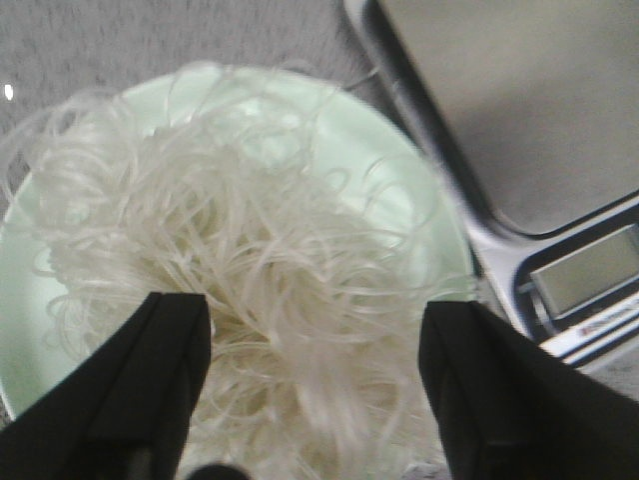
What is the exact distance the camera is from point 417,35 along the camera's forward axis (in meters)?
0.211

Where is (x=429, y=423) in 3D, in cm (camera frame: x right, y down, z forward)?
(3.9, 7.3, 17.5)

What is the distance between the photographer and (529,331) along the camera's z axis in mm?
199

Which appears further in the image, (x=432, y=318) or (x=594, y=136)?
(x=594, y=136)

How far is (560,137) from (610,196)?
3.2 cm

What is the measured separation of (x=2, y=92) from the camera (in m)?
0.216

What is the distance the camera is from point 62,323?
189 millimetres

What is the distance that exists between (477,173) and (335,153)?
60mm

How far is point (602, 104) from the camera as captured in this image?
21.7 centimetres

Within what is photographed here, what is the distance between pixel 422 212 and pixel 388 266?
0.093 feet

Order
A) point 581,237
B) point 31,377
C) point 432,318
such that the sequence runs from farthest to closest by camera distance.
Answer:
point 581,237 > point 31,377 > point 432,318

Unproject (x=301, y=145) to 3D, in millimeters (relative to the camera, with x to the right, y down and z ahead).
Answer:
(-8, -31, 213)

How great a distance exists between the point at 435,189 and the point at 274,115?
77mm

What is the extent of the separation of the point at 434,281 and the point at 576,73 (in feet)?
0.371

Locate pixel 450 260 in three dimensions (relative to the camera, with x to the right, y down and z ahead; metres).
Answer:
(0.054, 0.018, 0.204)

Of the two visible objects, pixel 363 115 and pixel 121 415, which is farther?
pixel 363 115

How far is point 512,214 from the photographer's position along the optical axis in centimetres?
19.9

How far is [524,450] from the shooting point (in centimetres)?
7.2

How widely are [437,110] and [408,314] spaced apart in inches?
3.32

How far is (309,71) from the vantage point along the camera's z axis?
0.237 metres

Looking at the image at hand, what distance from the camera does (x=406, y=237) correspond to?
0.678 feet

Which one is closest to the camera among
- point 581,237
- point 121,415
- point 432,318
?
point 121,415
